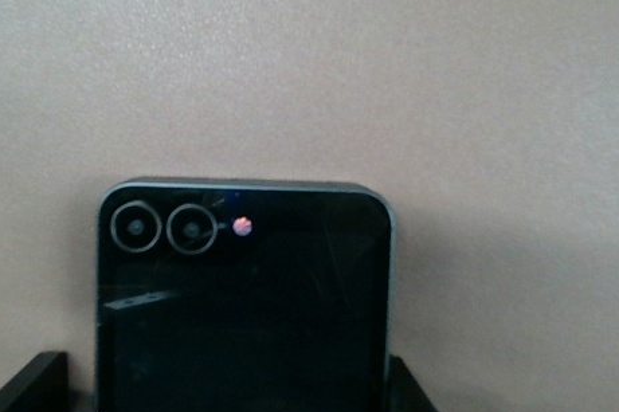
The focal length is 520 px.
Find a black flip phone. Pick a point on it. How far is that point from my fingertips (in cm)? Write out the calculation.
Where the fingertips would meet: at (225, 363), depth ≈ 16.4 cm
Black flip phone: at (243, 313), depth ≈ 13.0 cm
Ahead = object depth - fingertip depth = 13.0 - 16.4 = -3.4 cm
Right of the fingertips ≈ 0.7 cm
Down from the fingertips ≈ -2.5 cm
Total distance = sqrt(ahead^2 + right^2 + down^2) = sqrt((-3.4)^2 + 0.7^2 + (-2.5)^2) = 4.3 cm
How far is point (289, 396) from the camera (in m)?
0.132
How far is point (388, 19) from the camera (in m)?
0.136
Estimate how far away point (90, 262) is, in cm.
14.0
